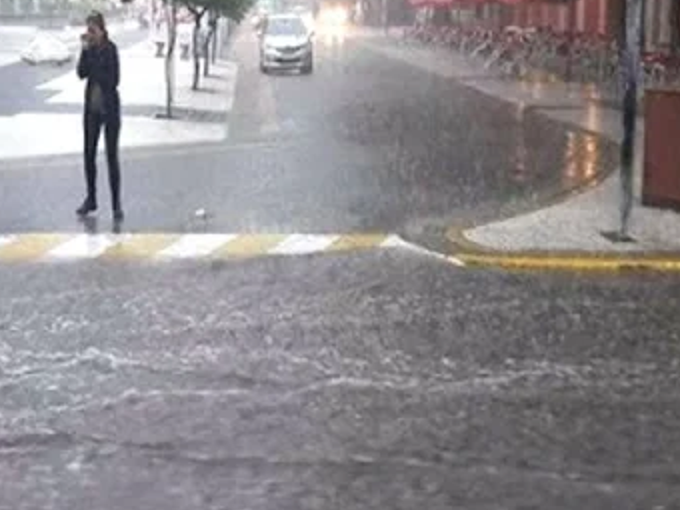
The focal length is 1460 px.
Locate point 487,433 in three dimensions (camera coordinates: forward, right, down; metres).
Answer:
(7.05, 0.71, 0.86)

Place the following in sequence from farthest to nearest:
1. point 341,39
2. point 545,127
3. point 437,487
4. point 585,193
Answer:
point 341,39 > point 545,127 > point 585,193 > point 437,487

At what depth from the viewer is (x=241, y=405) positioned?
7526mm

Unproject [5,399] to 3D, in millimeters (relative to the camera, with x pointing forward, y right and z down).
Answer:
(7573, -1740, 748)

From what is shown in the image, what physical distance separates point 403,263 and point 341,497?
530cm

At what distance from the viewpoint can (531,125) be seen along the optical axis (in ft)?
77.0

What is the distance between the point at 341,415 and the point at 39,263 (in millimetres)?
4666

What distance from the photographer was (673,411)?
741 centimetres

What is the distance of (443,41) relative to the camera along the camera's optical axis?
196 ft

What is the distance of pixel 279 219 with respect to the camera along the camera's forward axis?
1352 centimetres

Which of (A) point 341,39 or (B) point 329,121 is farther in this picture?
(A) point 341,39

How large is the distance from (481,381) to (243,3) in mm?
30361

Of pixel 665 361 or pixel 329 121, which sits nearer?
pixel 665 361

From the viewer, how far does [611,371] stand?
8179mm

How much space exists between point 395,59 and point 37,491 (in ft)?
142

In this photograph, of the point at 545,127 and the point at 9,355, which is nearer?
the point at 9,355

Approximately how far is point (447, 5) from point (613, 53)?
2019 centimetres

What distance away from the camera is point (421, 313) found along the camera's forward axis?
9.66 metres

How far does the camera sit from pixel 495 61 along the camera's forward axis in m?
43.1

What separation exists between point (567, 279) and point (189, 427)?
4429 mm

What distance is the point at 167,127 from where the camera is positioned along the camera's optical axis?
71.4 ft

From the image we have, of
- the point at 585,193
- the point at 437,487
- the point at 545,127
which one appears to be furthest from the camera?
the point at 545,127

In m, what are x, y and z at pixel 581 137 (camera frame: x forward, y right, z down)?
(21.36, 3.54, -1.73)
